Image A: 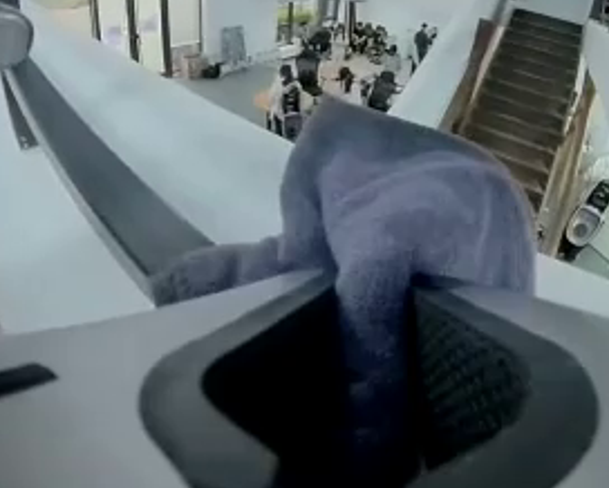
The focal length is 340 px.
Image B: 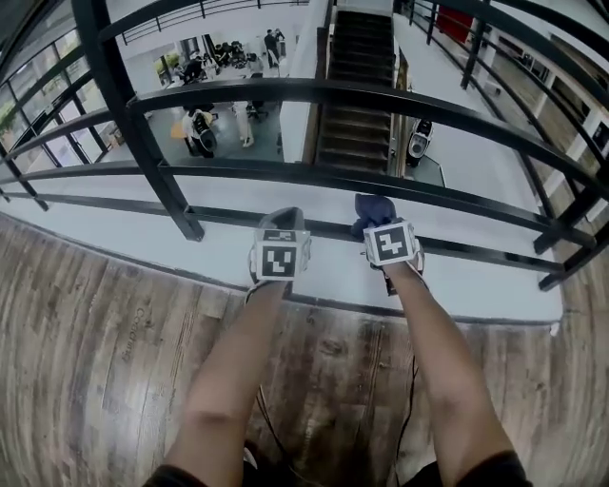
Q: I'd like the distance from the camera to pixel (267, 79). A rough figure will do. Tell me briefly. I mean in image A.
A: Maybe 7.8 m.
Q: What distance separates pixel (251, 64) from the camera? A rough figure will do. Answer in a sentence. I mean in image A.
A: Its depth is about 8.4 m.
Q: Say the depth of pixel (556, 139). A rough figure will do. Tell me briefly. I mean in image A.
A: Around 3.2 m.
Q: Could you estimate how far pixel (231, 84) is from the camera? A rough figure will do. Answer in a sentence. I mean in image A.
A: It's roughly 7.5 m from the lens.
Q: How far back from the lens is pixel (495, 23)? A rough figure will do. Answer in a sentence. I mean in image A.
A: Pixel (495, 23) sits about 3.4 m away.
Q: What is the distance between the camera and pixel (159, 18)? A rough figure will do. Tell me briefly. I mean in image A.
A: Estimated at 6.3 m.
